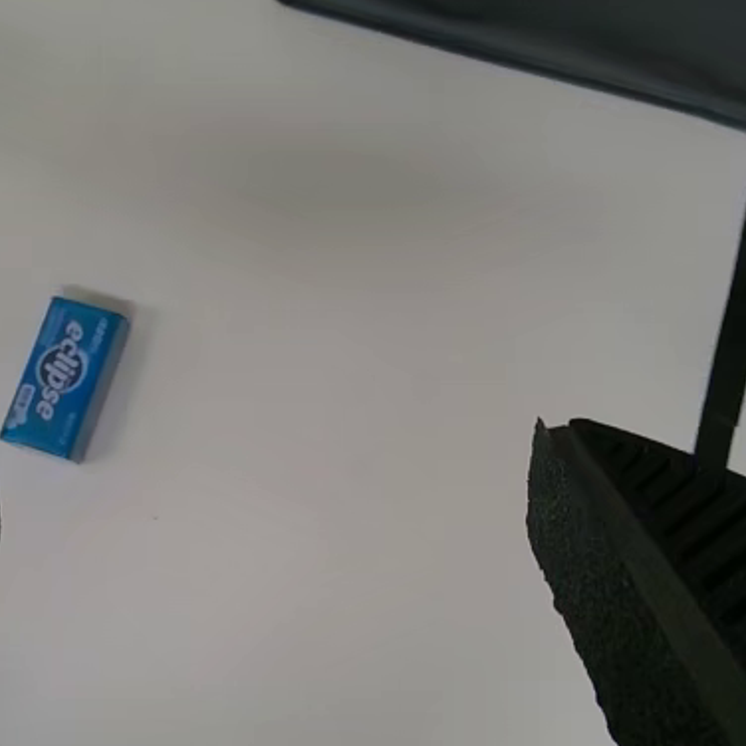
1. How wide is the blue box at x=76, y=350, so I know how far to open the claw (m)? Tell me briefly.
It measures about 0.040 m.
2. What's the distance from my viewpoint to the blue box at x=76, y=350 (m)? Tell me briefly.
It's roughly 0.388 m from the lens.
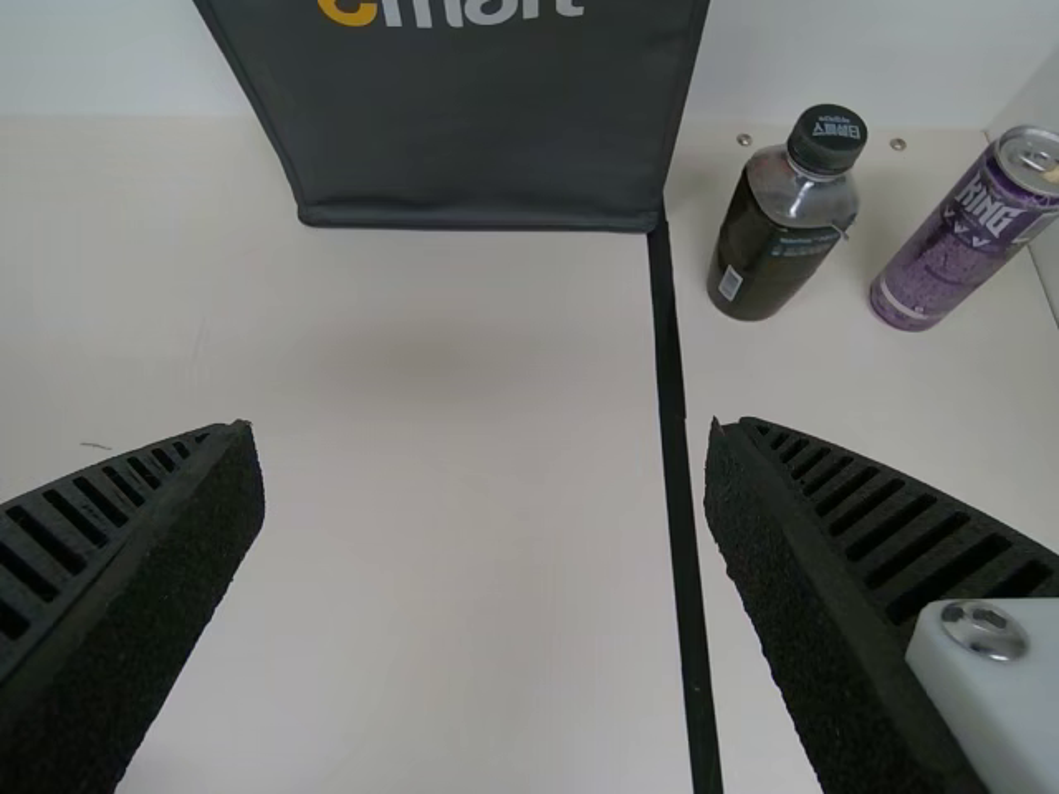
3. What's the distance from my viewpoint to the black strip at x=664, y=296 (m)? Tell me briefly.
It's roughly 0.518 m from the lens.
